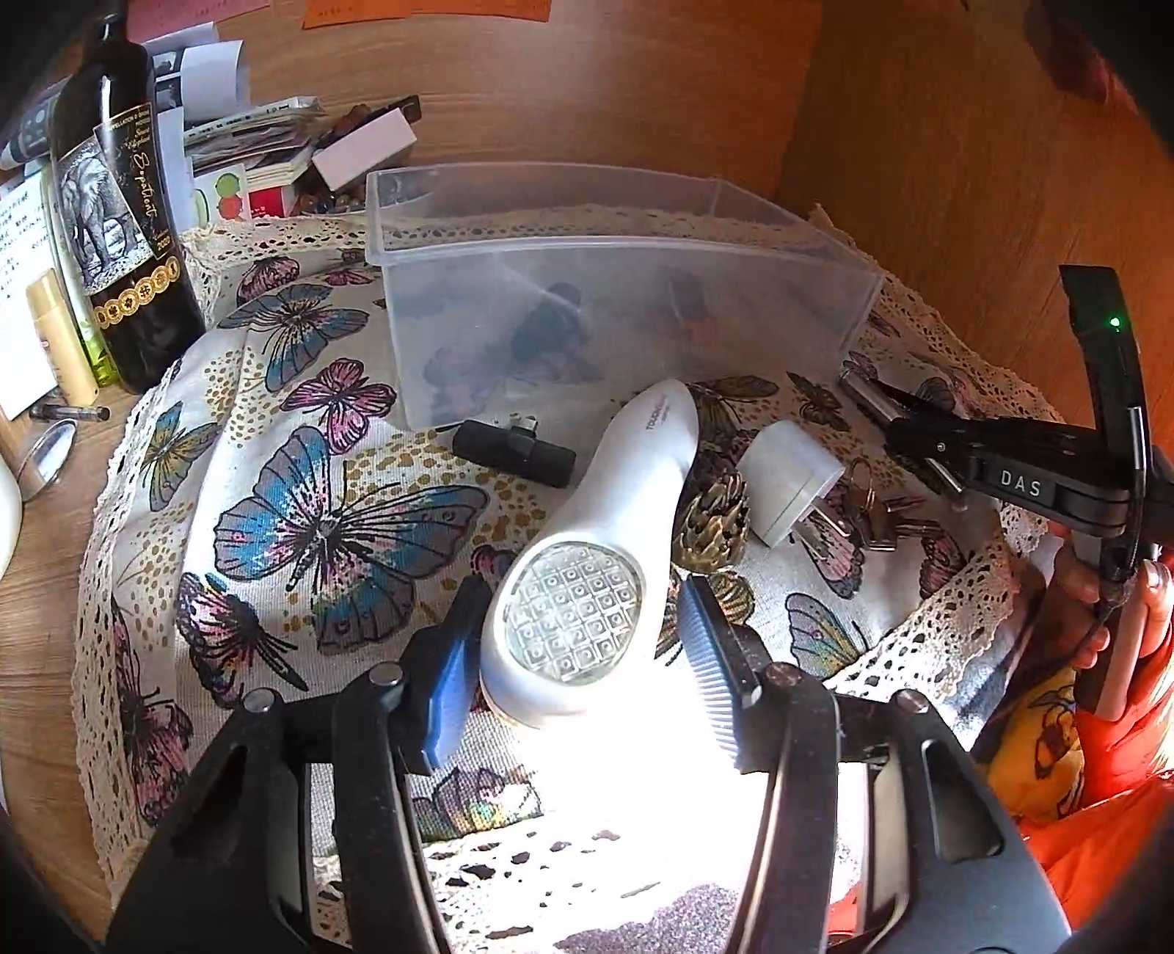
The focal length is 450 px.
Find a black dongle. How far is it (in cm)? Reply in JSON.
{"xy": [514, 452], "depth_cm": 15.7}
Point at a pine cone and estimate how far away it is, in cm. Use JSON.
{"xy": [712, 518], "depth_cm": 13.6}
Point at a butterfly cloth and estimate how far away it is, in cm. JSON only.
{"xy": [323, 514], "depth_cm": 13.3}
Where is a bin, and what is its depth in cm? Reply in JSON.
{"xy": [602, 309], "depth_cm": 15.9}
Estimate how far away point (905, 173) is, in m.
0.285
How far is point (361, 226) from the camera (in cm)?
24.1
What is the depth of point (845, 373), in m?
0.243
